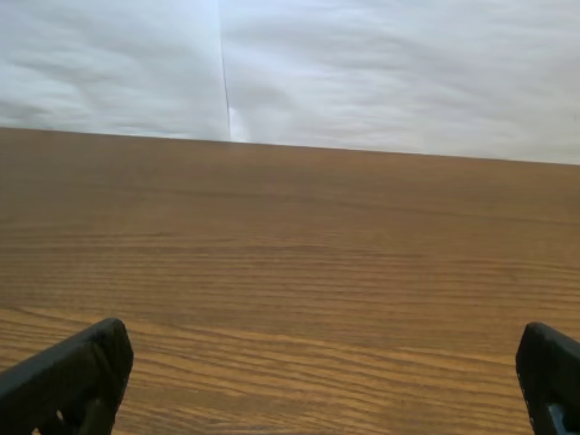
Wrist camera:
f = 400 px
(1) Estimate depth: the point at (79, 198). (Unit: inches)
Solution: 20.3
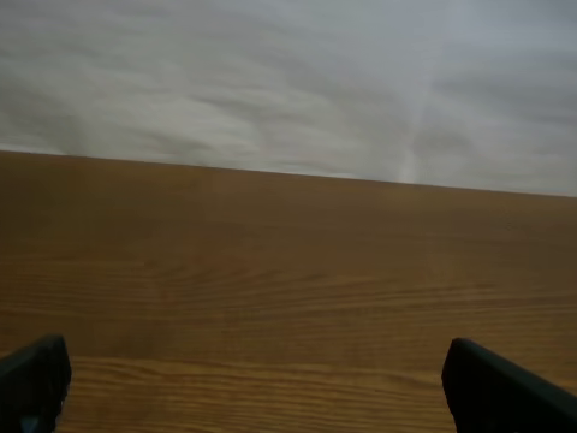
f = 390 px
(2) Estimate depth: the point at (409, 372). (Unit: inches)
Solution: 12.7
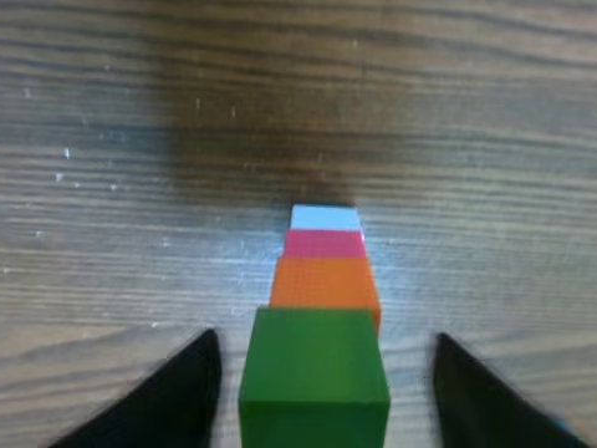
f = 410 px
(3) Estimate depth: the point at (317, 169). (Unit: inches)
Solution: 6.2
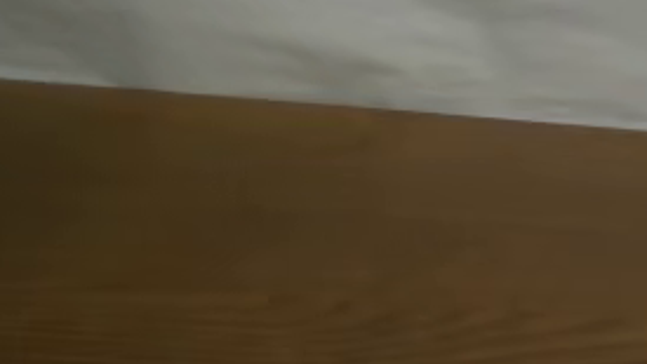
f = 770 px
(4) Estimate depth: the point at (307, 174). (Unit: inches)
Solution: 21.7
